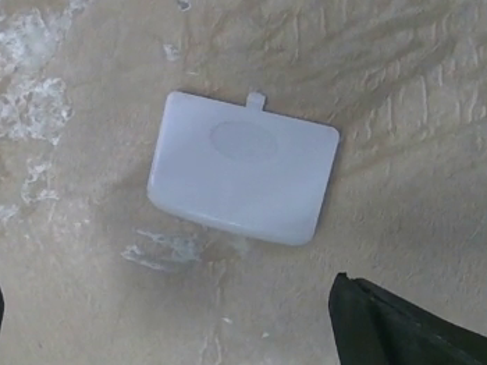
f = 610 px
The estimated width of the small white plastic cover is 0.048 m.
